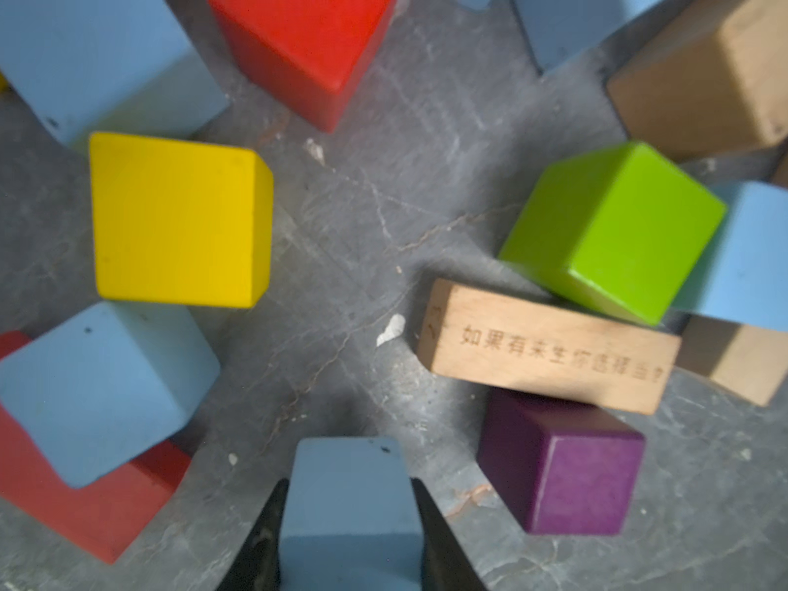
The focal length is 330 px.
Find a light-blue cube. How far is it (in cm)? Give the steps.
Position in the image: (110, 382)
Opposite edges: (70, 319), (148, 448)
Span in pixels = sqrt((148 - 70)^2 + (448 - 319)^2) = 151 px
Real span: about 3.0 cm
Distance from the camera = focal length * real span / span in pixels = 330 * 3.0 / 151 = 6.6 cm
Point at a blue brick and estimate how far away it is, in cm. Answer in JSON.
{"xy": [566, 27], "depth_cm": 8.0}
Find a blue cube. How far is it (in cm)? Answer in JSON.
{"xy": [103, 66], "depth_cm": 5.9}
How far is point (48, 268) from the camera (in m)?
0.091
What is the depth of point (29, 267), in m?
0.091
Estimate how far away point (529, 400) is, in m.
0.099
